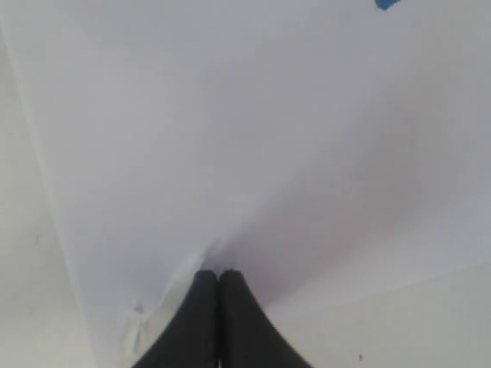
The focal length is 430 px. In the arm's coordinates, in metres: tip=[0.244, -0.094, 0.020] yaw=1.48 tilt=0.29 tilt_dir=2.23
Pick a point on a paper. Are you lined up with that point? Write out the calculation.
Paper: pixel (301, 142)
Going straight down, the gripper lands at: (212, 293)
Gap right in the picture ~ 0.027 m
Gap up in the picture ~ 0.045 m
Picture right, in the arm's axes = (cos(yaw), sin(yaw)) = (cos(1.48), sin(1.48)) = (0.091, 0.996)
Picture up, in the arm's axes = (-sin(yaw), cos(yaw)) = (-0.996, 0.091)
Move = gap right * picture right + gap up * picture up = 0.027 * (0.091, 0.996) + 0.045 * (-0.996, 0.091) = (-0.042, 0.031) m
Goal = tip + move = (0.244, -0.094) + (-0.042, 0.031) = (0.202, -0.063) m
Length of the move = sqrt((-0.042)**2 + 0.031**2) = 0.052 m
Lined up (within 0.02 m)? 0.052 >= 0.02, so no
